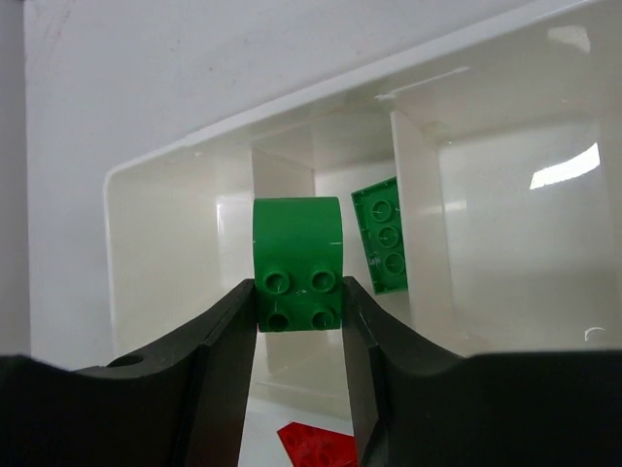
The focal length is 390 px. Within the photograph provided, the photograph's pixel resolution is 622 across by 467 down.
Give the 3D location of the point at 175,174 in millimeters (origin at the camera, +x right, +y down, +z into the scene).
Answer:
(-94, -42, 263)

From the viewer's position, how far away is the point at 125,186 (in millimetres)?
268

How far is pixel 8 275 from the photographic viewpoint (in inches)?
24.22

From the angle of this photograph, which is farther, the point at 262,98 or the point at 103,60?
the point at 103,60

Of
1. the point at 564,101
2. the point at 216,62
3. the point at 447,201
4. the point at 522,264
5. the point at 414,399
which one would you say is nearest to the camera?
the point at 414,399

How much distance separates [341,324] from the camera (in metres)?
0.138

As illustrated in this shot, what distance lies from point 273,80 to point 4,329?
625 mm

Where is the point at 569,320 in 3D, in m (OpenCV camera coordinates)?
(0.125, 0.041, 0.185)

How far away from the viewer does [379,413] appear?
0.064 m

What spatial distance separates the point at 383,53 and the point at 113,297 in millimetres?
239

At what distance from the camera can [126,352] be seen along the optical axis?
26.1cm

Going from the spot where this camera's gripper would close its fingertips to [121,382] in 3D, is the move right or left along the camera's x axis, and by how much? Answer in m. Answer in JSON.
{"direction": "left", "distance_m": 0.017}

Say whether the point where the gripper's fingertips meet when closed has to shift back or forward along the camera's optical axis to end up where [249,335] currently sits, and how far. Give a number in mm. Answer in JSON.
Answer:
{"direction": "back", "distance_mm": 26}

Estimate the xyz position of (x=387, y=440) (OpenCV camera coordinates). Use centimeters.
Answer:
(1.3, 3.4, 6.4)

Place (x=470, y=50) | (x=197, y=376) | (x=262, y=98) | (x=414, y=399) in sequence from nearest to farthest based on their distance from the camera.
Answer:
(x=414, y=399)
(x=197, y=376)
(x=470, y=50)
(x=262, y=98)

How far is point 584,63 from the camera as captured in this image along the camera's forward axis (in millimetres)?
133

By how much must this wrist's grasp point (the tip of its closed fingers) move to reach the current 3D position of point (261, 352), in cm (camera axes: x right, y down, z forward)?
(-2.4, 4.8, 7.2)

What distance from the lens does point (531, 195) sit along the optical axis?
0.193 meters

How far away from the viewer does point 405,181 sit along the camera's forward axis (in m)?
0.169

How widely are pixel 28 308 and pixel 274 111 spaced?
0.677m

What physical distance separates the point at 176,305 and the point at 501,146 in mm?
244

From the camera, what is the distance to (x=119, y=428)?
0.162ft

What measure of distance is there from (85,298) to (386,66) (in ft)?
1.562

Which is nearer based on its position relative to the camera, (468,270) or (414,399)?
(414,399)

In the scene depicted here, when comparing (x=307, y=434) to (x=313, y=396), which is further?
(x=307, y=434)

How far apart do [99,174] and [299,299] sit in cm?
41.0

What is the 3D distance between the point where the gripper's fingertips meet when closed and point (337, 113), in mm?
80
